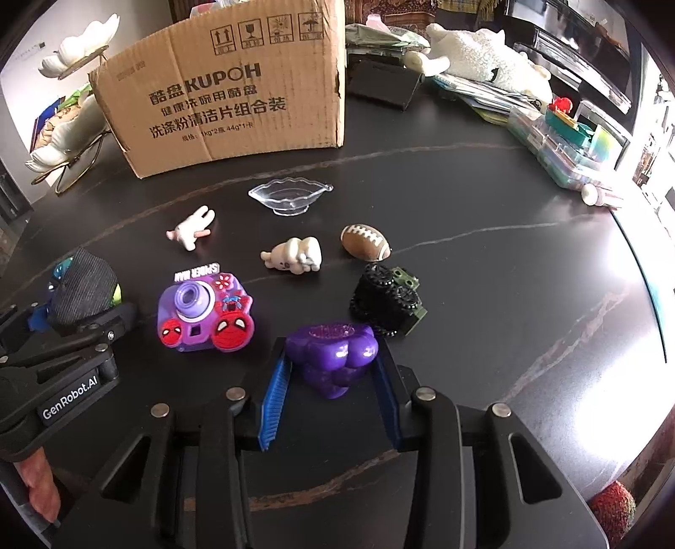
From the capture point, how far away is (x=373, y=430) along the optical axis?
111 mm

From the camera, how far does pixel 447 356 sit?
0.422 feet

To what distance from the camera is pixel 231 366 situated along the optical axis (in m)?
0.130

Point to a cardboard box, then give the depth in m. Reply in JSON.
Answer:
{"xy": [228, 92], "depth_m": 0.162}

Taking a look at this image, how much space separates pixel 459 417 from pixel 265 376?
6.5cm

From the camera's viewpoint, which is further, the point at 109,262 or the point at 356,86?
the point at 356,86

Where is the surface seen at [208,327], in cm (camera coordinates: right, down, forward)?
(-6.3, 2.7, 12.2)

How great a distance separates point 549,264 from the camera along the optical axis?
0.510ft

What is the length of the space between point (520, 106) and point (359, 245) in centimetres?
42.7

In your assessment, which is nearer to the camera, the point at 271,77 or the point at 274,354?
the point at 274,354

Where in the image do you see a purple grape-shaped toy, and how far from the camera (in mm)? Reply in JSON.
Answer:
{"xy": [333, 354], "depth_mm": 93}

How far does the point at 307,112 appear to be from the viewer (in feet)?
0.617

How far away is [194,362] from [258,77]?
208 millimetres

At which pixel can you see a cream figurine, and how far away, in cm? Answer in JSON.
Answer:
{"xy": [295, 256], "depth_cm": 14.4}

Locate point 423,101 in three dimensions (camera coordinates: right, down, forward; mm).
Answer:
(136, -254, 300)

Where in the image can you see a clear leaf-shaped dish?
[289,194]

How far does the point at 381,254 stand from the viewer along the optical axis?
0.148 m

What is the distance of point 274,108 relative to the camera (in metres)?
0.182

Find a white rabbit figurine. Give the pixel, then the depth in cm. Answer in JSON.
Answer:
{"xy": [192, 229], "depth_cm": 16.7}

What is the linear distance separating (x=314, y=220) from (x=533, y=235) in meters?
0.186

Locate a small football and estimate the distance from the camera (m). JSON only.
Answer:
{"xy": [365, 241], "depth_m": 0.148}

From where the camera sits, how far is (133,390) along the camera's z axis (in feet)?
0.391
